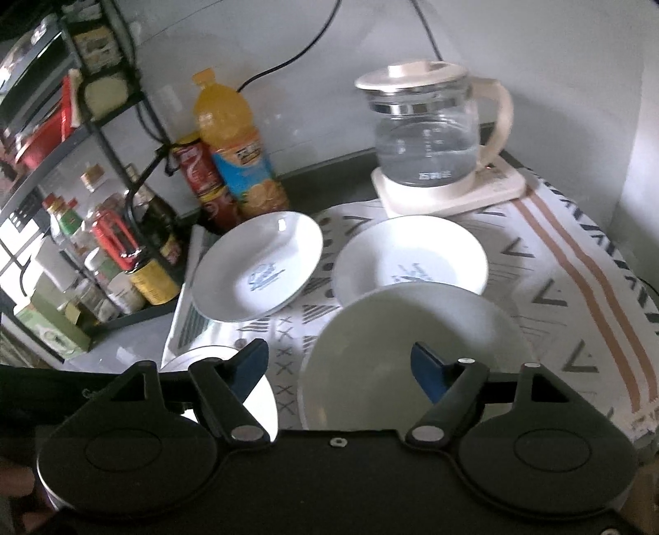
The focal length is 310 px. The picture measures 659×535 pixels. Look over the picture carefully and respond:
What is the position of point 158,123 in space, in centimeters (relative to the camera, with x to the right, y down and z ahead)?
(-30.3, -25.0, 41.0)

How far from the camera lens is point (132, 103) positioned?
0.35 meters

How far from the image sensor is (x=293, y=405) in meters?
0.29

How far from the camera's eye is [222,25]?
13.00 inches

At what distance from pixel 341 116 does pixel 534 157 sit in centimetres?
45.0

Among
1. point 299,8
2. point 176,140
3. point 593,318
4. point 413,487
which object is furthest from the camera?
point 176,140

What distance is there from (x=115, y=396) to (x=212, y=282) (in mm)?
393

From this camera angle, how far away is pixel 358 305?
0.721 ft

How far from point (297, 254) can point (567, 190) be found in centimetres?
72.6

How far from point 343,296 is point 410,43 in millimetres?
418

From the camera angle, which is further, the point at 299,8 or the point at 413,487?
the point at 299,8

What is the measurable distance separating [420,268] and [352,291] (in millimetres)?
89

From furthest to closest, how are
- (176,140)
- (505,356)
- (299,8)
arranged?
(176,140), (299,8), (505,356)

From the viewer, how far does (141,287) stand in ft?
1.31

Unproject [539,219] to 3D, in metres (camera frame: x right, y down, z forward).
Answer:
(0.290, -0.075, 0.368)

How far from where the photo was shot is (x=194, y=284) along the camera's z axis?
413 mm

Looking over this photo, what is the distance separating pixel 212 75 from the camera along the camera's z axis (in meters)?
0.35

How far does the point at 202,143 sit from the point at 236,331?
300 mm

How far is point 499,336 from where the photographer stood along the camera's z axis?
0.642 feet

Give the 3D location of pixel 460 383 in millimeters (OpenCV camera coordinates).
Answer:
(34, 31, 77)

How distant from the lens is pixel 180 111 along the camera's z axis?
41.5cm

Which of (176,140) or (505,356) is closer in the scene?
(505,356)

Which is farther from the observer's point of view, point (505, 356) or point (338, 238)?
point (338, 238)
